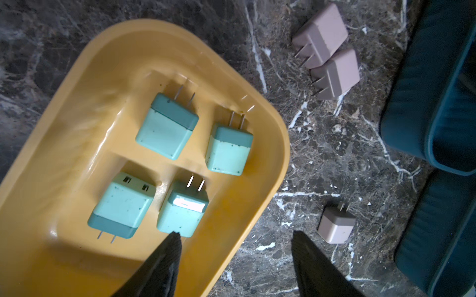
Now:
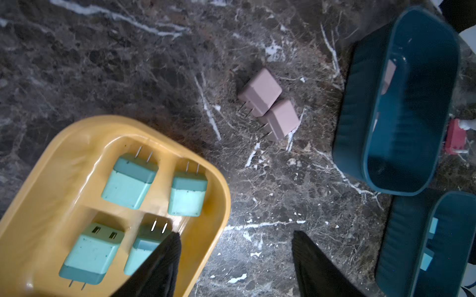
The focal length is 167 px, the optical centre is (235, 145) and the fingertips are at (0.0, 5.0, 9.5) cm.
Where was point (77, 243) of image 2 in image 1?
[107, 191]
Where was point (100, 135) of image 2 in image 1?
[134, 64]
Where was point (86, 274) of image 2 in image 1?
[117, 226]
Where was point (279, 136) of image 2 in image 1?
[336, 93]
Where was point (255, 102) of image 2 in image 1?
[317, 46]
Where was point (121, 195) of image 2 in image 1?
[159, 141]
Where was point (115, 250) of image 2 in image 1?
[149, 203]
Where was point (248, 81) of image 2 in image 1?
[309, 20]
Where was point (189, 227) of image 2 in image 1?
[226, 188]
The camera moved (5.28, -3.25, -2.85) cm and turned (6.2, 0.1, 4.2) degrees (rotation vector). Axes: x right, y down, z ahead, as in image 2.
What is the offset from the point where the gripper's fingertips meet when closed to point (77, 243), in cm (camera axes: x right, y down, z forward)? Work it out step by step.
Match in image 1: (107, 191)
Lens distortion: small
Corrected for the turn = (107, 191) rotated by (-6.2, -0.1, -4.2) degrees = (106, 221)
Disparity in x = 106 - 77 = 29 px
Pixels from centre = 106 - 235 = -129 px
Depth = (focal length · move right - pixels from centre · move ahead) / disparity = (167 · 5.28 - (-129) · (-2.85)) / 29 = (881.76 - 367.65) / 29 = 514.11 / 29 = 17.7 cm
Right of the camera ≈ -16.8 cm
Down from the camera ≈ 9.8 cm
From the fingertips = (right, down, depth) - fingertips = (-16.8, 9.8, 17.7) - (0.0, 5.0, 9.5) = (-16.8, 4.8, 8.2) cm
Between the fingers? no
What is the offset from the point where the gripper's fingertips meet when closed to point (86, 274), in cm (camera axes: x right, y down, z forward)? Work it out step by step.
Match in image 1: (117, 226)
Lens distortion: small
Corrected for the turn = (117, 226) rotated by (-6.2, -0.1, -4.2) degrees = (116, 259)
Disparity in x = 116 - 86 = 30 px
Pixels from centre = 116 - 235 = -119 px
Depth = (focal length · move right - pixels from centre · move ahead) / disparity = (167 · 5.28 - (-119) · (-2.85)) / 30 = (881.76 - 339.15) / 30 = 542.61 / 30 = 18.1 cm
Right of the camera ≈ -16.2 cm
Down from the camera ≈ 13.2 cm
From the fingertips = (right, down, depth) - fingertips = (-16.2, 13.2, 18.1) - (0.0, 5.0, 9.5) = (-16.2, 8.2, 8.6) cm
Between the fingers? no
